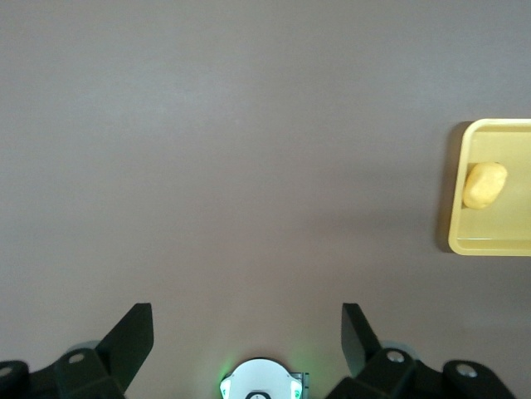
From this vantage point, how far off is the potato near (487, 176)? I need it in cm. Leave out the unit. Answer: 58.4
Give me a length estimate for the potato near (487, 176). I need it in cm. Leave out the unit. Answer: 9.1
